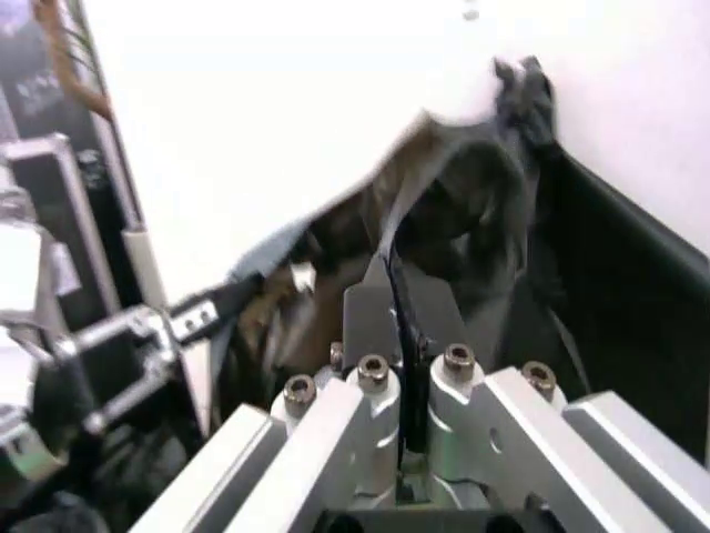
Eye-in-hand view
what is distance of the spot at (540, 208) to the camera
Tell me briefly.
365 mm.
Need to know the nearer one: the spot at (554, 194) or the spot at (85, 90). Answer in a sentence.
The spot at (554, 194) is nearer.
Give an estimate of the distance between the spot at (132, 63) and the spot at (109, 172). Tell me briefly.
Looks like 802 mm.
quick check: the spot at (132, 63) or the spot at (639, 47) closer to cam? Answer in a sentence.
The nearer one is the spot at (639, 47).
The spot at (109, 172) and the spot at (668, 259): which is further from the camera? Tell me briefly.
the spot at (109, 172)
